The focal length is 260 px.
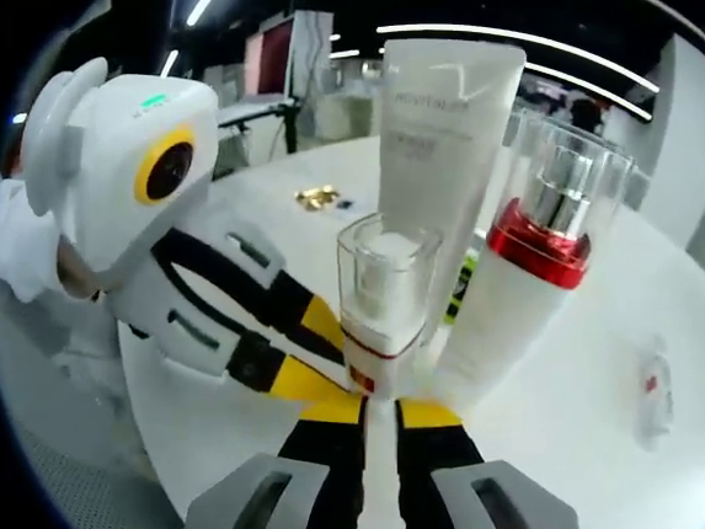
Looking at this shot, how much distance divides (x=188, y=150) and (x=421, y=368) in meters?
0.182

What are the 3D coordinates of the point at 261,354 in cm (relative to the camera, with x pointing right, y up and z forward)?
(-4.2, -4.0, 10.8)

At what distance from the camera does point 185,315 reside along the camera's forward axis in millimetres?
97

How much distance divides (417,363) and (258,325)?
0.129 meters

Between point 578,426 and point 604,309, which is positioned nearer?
point 578,426

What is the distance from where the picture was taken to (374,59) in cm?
335.9

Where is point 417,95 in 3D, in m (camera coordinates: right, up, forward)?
(0.022, 0.065, 0.081)

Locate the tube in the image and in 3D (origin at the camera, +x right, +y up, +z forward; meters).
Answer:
(438,142), at (0.030, 0.045, 0.084)

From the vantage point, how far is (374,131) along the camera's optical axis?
278.1 centimetres

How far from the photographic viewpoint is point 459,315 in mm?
106

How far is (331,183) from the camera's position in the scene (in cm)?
42.9

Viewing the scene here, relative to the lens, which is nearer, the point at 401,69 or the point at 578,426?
the point at 401,69

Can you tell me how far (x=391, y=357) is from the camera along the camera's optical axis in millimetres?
97

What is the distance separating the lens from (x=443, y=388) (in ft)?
0.432

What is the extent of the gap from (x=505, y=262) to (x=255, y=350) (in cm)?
10.7

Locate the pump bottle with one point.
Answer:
[386,295]

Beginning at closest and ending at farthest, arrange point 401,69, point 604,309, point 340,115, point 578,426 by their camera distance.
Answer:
point 401,69
point 578,426
point 604,309
point 340,115

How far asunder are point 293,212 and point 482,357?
0.310m

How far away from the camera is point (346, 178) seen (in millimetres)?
444
